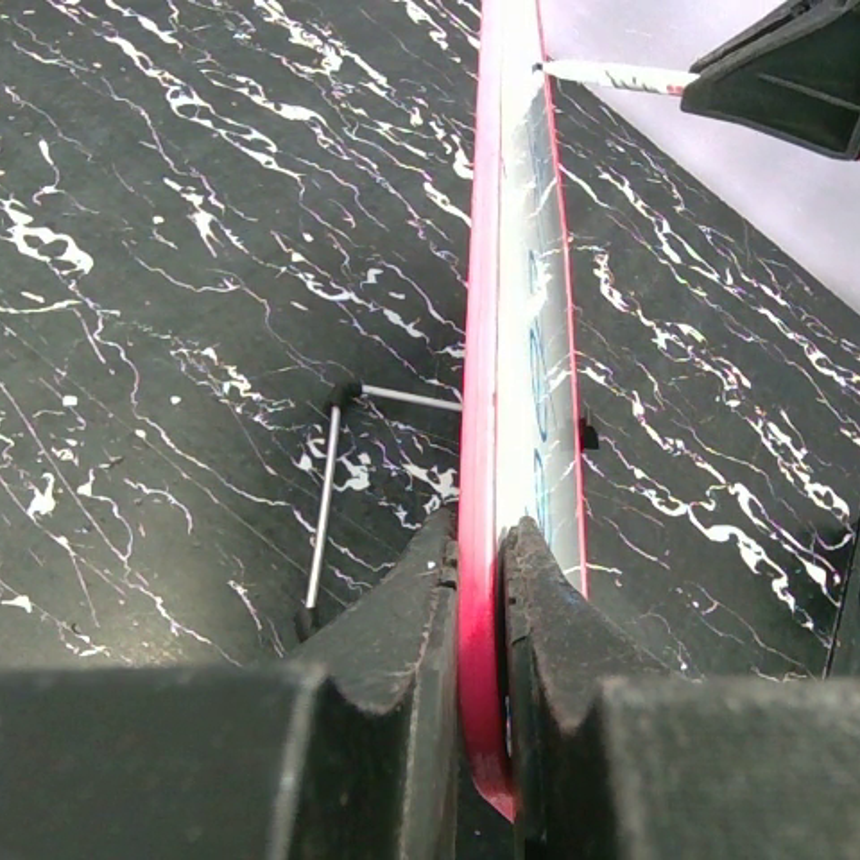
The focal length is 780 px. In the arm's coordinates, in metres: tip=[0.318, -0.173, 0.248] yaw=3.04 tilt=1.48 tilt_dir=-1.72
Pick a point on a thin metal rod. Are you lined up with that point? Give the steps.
Thin metal rod: pixel (321, 533)
Spot straight below the gripper: (482, 530)
Error right in the image ~ 0.023 m (measured in the arm's xy plane; from this camera angle, the point appears left of the landing spot)
Error up in the image ~ 0.112 m
Image right, in the arm's axes = (cos(yaw), sin(yaw)) = (cos(3.04), sin(3.04)) = (-0.995, 0.101)
Image up, in the arm's axes = (-sin(yaw), cos(yaw)) = (-0.101, -0.995)
Move = error right * image right + error up * image up = 0.023 * (-0.995, 0.101) + 0.112 * (-0.101, -0.995) = (-0.034, -0.109) m
Goal = tip + move = (0.318, -0.173) + (-0.034, -0.109) = (0.284, -0.282) m
Distance to move = sqrt((-0.034)**2 + (-0.109)**2) = 0.114 m
Lined up (within 0.02 m)? 0.114 >= 0.02, so no
